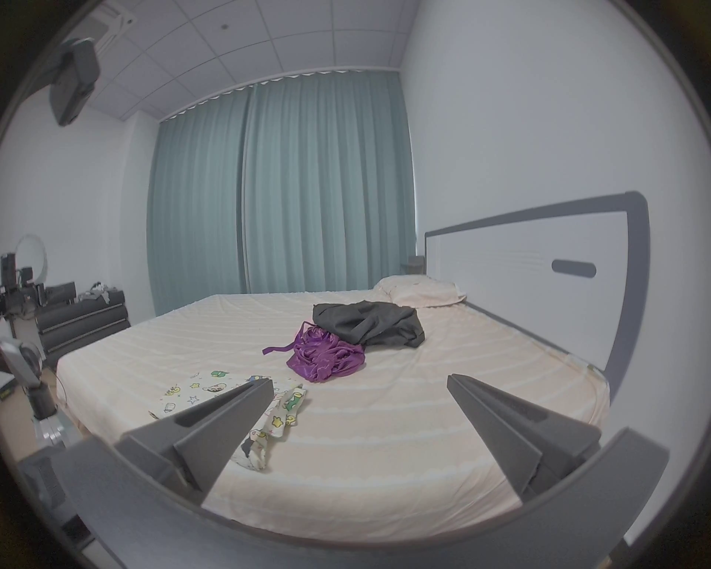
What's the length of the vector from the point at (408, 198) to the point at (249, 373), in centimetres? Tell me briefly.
Going straight from the point at (408, 198) to the point at (249, 373) covers 191.9 centimetres.
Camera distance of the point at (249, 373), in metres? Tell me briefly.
Along the camera's viewing axis, the point at (249, 373) is 0.468 metres out.
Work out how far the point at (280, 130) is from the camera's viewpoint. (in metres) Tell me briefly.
Measured from the camera, the point at (280, 130) is 1.593 metres away.
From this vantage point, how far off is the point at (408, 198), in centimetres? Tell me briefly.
Relative to the camera, the point at (408, 198) sits at a depth of 179.2 centimetres.
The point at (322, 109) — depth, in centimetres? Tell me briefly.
Relative to the camera, the point at (322, 109) sits at a depth of 157.7 centimetres.
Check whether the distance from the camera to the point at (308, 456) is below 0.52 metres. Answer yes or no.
Yes
